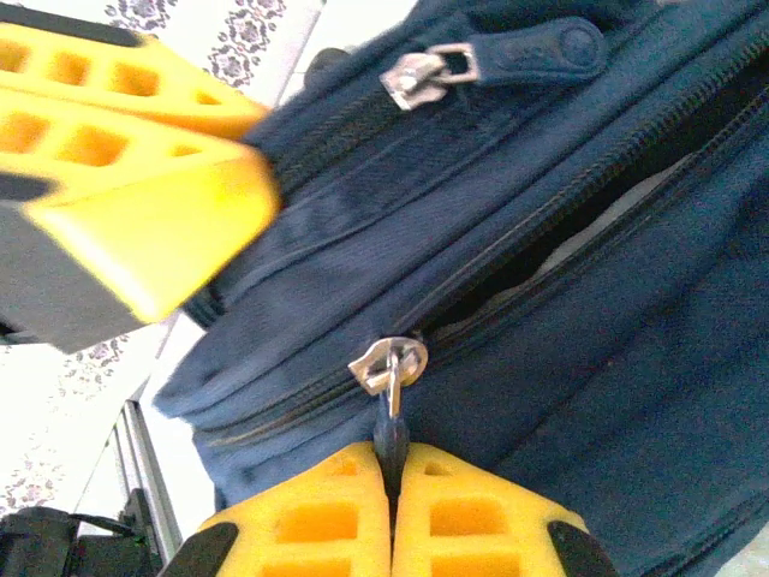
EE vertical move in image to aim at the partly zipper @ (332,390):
up
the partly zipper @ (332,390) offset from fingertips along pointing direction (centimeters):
1.2
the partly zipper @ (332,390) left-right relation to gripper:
left
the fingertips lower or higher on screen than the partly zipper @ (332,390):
lower
